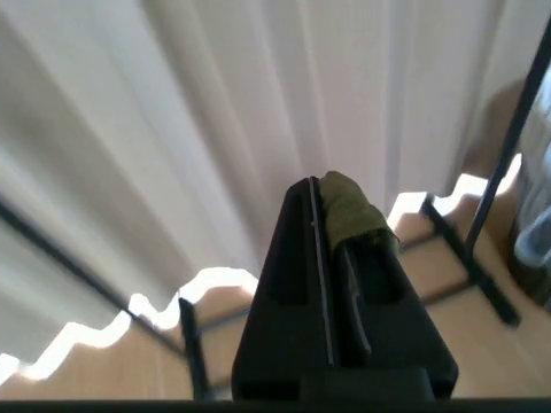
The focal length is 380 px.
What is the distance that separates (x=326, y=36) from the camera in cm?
58.4

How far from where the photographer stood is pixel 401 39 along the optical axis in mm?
608

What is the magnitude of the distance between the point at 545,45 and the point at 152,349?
104.6 cm

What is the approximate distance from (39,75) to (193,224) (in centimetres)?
40.9

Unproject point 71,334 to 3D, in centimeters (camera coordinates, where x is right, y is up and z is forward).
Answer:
(-55.9, -35.2, 105.1)

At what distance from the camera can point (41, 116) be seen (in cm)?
56.4

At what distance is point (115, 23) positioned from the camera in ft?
1.383

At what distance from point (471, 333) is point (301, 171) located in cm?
55.3

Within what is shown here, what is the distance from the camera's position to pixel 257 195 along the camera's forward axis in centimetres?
80.8

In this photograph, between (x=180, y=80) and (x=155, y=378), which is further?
(x=155, y=378)

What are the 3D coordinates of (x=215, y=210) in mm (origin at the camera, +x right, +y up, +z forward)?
(-114, -7, 714)

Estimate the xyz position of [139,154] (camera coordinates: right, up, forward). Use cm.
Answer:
(-24.4, 9.4, 68.4)

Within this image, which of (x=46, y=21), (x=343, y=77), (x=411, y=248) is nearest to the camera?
(x=46, y=21)

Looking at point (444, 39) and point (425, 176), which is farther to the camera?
point (425, 176)

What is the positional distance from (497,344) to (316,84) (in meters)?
0.704

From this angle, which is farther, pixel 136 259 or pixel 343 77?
pixel 136 259

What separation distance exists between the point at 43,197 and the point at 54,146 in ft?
0.289

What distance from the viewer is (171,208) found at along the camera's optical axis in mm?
806

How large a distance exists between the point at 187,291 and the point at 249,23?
29.68 inches

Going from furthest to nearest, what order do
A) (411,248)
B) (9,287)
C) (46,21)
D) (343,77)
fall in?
1. (411,248)
2. (9,287)
3. (343,77)
4. (46,21)

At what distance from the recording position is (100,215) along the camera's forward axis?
718mm

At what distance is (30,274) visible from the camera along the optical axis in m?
0.766

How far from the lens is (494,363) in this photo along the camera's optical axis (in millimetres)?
805
